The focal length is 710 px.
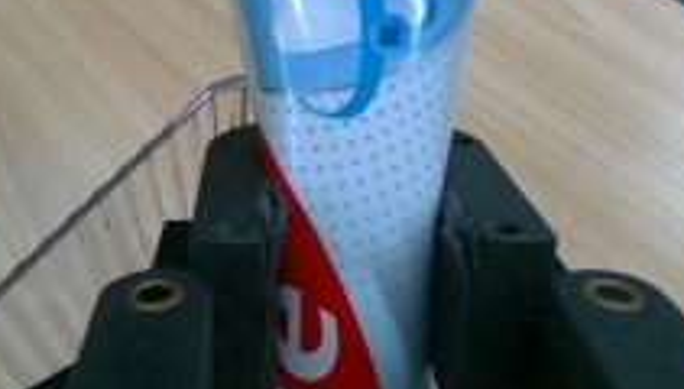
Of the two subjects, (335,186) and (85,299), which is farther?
(85,299)

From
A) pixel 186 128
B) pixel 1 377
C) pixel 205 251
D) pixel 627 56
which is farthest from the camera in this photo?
pixel 627 56

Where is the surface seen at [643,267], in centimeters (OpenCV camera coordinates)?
(10.5, 2.5, 26.1)

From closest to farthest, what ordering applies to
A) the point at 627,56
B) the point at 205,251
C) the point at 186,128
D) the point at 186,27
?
1. the point at 205,251
2. the point at 186,128
3. the point at 186,27
4. the point at 627,56

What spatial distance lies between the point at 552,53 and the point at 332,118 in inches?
9.99

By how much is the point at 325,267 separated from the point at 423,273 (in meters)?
0.012

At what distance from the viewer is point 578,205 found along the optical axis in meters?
0.271

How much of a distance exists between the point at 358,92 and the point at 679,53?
0.935ft

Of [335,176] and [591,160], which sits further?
[591,160]

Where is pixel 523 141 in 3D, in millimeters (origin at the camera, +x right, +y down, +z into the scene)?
(70, -21, 283)

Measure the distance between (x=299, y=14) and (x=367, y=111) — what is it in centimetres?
1.3

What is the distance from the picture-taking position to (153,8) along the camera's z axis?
0.297 metres

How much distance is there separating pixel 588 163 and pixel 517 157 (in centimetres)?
2.8

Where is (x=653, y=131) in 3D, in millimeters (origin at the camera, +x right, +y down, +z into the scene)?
(124, -26, 294)

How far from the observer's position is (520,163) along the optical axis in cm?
27.8

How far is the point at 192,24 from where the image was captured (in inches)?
11.63

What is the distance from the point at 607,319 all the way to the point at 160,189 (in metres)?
0.205

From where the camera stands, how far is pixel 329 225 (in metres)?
0.082

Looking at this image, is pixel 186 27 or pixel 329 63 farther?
pixel 186 27

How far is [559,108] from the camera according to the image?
295 mm

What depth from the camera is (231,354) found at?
76 mm

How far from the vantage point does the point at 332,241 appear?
3.22 inches

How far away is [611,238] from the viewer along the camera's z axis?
0.266m
